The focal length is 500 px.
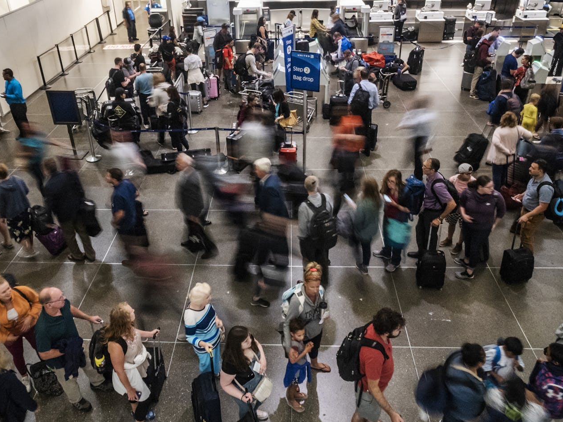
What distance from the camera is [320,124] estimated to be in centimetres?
1188

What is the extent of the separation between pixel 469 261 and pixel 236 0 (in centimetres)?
1540

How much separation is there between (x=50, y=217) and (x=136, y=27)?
674 inches

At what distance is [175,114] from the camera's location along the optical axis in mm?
10000

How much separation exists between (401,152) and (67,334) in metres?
7.62

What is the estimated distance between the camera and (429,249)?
656 cm

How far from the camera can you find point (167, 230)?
788 centimetres

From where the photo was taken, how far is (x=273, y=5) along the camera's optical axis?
19.8 m

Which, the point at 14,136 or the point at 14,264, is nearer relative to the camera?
the point at 14,264

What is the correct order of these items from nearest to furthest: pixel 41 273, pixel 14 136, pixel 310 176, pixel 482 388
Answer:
pixel 482 388 < pixel 310 176 < pixel 41 273 < pixel 14 136

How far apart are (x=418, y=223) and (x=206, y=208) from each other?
3.29m

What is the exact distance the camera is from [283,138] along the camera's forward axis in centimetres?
963

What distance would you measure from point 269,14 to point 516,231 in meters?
14.1

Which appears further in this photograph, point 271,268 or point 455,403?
point 271,268

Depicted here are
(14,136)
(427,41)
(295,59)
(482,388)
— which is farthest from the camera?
(427,41)

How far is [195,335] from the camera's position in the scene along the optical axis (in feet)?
15.0

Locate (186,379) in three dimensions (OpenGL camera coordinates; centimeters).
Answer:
(-103, -183, -541)

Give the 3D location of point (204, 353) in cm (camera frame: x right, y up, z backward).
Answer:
(-72, -135, -472)

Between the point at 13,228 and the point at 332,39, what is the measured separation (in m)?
12.5

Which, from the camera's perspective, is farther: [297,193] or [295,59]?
[295,59]

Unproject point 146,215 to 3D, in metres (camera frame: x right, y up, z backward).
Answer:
(-2.23, -0.07, -8.28)

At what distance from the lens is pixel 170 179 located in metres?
9.45

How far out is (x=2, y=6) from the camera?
15627mm
